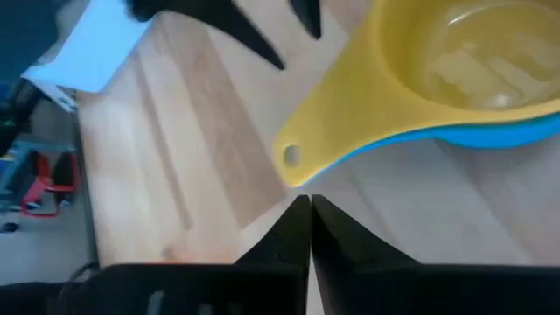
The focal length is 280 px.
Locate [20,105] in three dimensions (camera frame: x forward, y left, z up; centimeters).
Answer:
(49.6, 46.5, 9.6)

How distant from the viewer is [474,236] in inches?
5.00

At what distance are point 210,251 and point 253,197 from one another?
5.7 centimetres

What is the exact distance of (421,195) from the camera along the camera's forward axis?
5.58 inches

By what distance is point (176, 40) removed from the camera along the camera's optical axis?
28.6cm

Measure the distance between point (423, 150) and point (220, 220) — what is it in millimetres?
146

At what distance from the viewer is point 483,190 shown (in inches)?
5.04

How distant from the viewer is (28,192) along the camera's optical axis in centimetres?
209.3

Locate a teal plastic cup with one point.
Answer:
(490, 132)

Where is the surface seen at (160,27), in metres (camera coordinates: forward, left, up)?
(0.307, 0.134, 0.144)

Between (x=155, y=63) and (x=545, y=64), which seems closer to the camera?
(x=545, y=64)

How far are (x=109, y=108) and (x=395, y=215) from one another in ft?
1.134

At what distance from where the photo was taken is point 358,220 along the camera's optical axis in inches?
6.18

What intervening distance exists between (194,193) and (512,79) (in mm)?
217

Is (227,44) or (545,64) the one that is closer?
(545,64)

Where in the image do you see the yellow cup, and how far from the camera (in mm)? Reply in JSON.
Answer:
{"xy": [437, 60], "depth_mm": 141}

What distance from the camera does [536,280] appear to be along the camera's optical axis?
0.034 metres

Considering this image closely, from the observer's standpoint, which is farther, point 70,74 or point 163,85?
point 70,74

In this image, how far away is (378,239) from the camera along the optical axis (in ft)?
0.230
